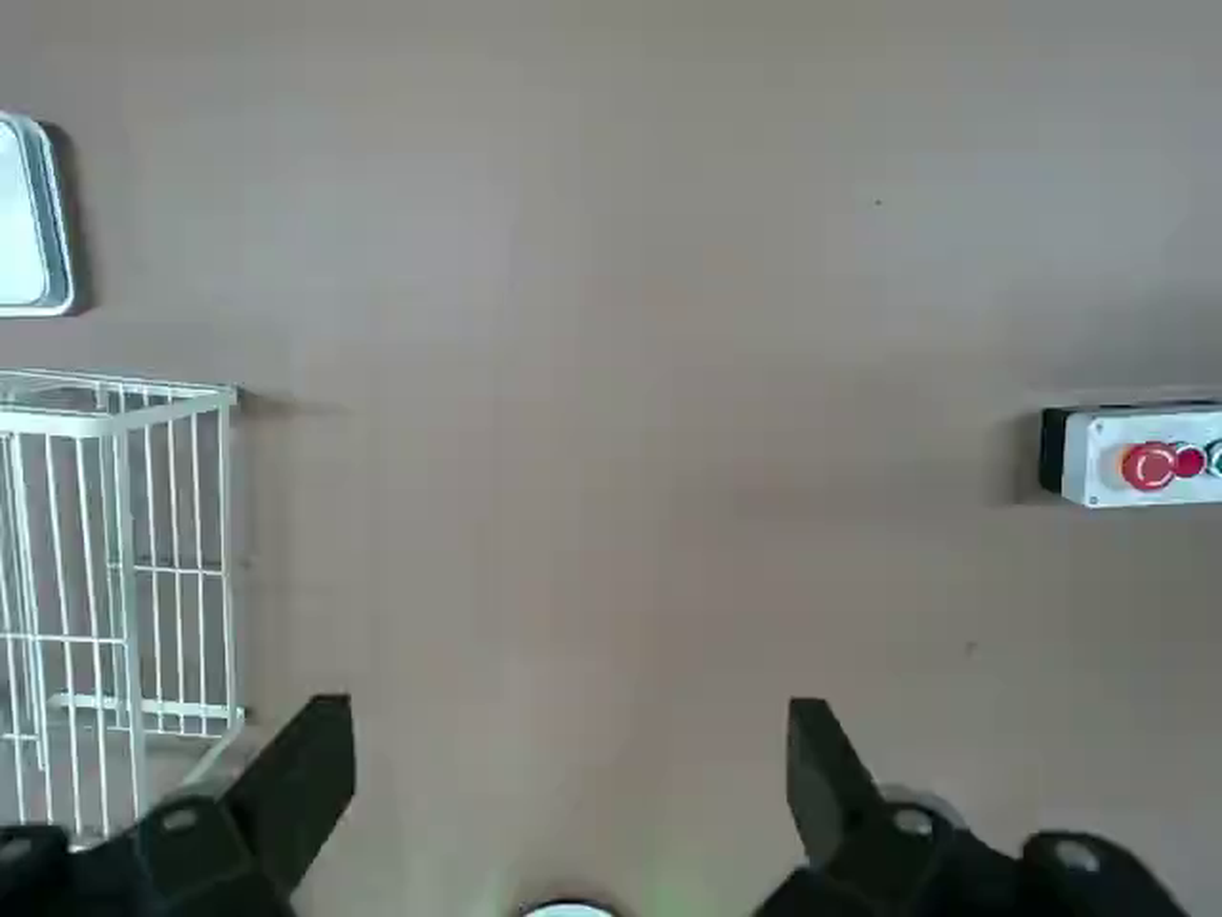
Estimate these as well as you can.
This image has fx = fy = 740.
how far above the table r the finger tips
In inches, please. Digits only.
18.7

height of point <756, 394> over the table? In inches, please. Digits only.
0.0

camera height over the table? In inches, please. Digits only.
24.3

